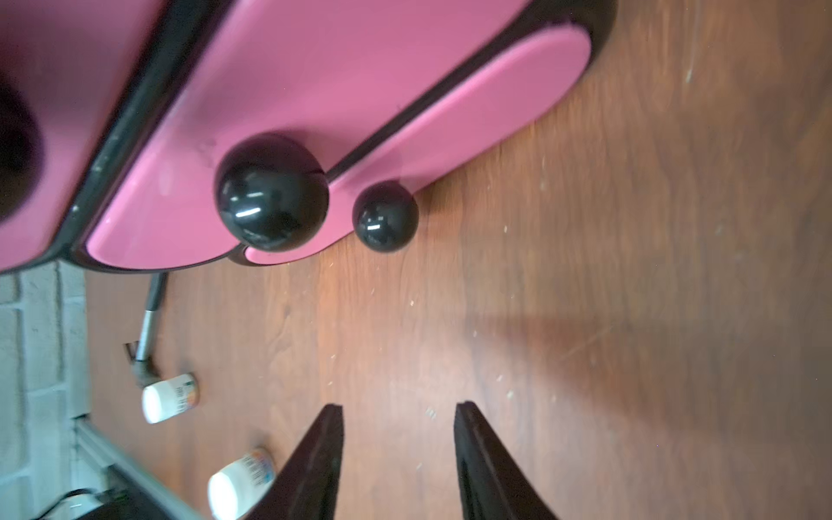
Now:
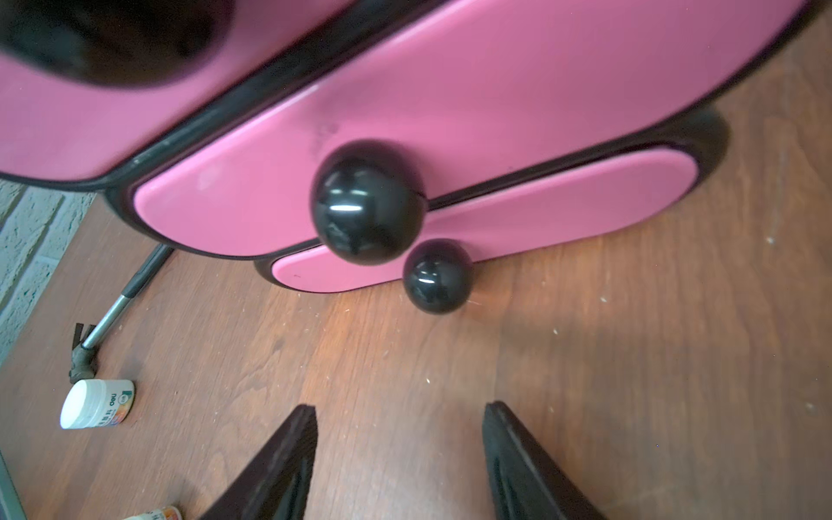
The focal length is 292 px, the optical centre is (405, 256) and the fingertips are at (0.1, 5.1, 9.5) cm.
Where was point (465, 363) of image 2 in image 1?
[437, 279]
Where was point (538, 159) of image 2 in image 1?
[422, 88]
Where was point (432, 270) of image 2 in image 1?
[376, 215]
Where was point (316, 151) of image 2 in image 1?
[208, 163]
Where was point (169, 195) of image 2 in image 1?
[114, 239]
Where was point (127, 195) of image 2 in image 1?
[81, 251]
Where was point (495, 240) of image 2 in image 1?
[427, 166]
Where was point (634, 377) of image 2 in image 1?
[575, 248]
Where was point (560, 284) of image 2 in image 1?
[503, 184]
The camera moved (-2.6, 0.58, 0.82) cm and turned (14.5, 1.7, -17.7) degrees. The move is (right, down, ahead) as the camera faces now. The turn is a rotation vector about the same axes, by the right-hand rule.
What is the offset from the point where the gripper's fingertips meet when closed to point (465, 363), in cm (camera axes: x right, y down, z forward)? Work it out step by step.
In image 1: (437, 279)
Lens distortion: small
Corrected for the turn = (437, 279) rotated by (-14.5, -1.7, 17.7) degrees = (409, 363)
Parallax in x = 409 - 465 = -56 px
Pixels from centre = 409 - 405 = 4 px
Depth = (focal length * move right - pixels from centre * move ahead) / parallax = (292 * (-2.6) - 4 * 0.82) / (-56) = (-759.2 - 3.28) / (-56) = -762.48 / (-56) = 13.6 cm
Right of the camera ≈ 2.8 cm
Down from the camera ≈ 4.7 cm
From the fingertips = (right, down, depth) - fingertips = (2.8, 4.7, 13.6) - (0.1, 5.1, 9.5) = (2.7, -0.4, 4.1) cm
Between the fingers? no
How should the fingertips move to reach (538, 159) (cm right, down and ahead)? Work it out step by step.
In image 1: (422, 88)
Lens distortion: small
Corrected for the turn = (422, 88) rotated by (-14.5, -1.7, 17.7) degrees = (447, 185)
Parallax in x = 447 - 538 = -91 px
Pixels from centre = 447 - 405 = 42 px
Depth = (focal length * move right - pixels from centre * move ahead) / parallax = (292 * (-2.6) - 42 * 0.82) / (-91) = (-759.2 - 34.44) / (-91) = -793.64 / (-91) = 8.7 cm
Right of the camera ≈ 4.0 cm
Down from the camera ≈ -2.7 cm
From the fingertips = (right, down, depth) - fingertips = (4.0, -2.7, 8.7) - (0.1, 5.1, 9.5) = (3.9, -7.8, -0.8) cm
Between the fingers? no
